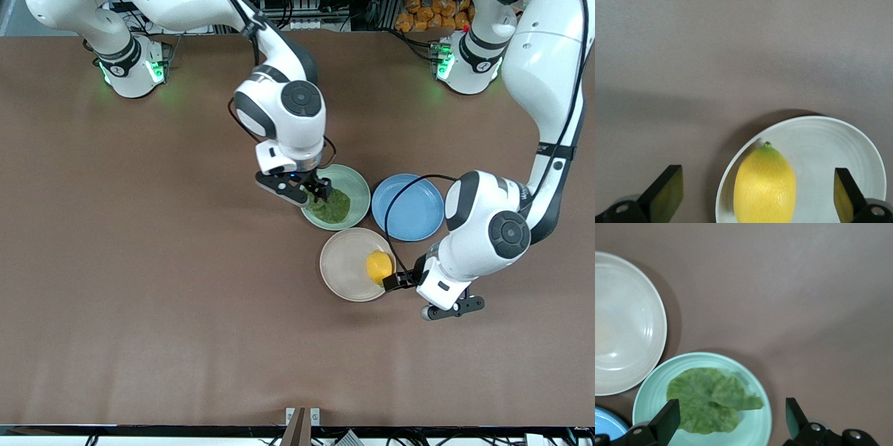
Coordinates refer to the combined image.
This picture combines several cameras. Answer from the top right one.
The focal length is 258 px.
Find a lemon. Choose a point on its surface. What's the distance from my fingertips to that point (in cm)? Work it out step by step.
Where the fingertips would meet: pixel (758, 179), depth ≈ 16.4 cm
Lemon: pixel (765, 190), depth ≈ 23.2 cm
Ahead = object depth − fingertip depth = 23.2 − 16.4 = 6.8 cm
Right of the fingertips ≈ 0.2 cm
Down from the fingertips ≈ 3.6 cm
Distance = √(ahead² + right² + down²) = √(6.8² + 0.2² + 3.6²) = 7.7 cm
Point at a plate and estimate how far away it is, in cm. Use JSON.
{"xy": [839, 146], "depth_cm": 29.7}
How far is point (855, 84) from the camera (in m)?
0.302
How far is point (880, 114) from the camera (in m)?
0.316
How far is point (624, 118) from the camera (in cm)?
25.4
